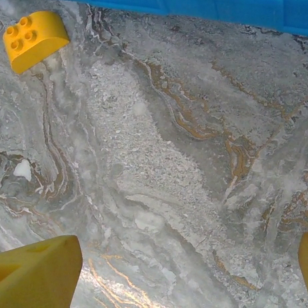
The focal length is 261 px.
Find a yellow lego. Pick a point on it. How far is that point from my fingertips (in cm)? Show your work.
Where the fingertips would meet: at (190, 246), depth ≈ 9.3 cm
Yellow lego: at (35, 39), depth ≈ 23.2 cm
Ahead = object depth - fingertip depth = 23.2 - 9.3 = 13.9 cm
Right of the fingertips ≈ -13.8 cm
Down from the fingertips ≈ -13.3 cm
Distance = √(ahead² + right² + down²) = √(13.9² + (-13.8)² + (-13.3)²) = 23.7 cm
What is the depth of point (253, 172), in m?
0.19
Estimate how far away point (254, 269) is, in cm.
18.2
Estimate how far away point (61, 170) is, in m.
0.23
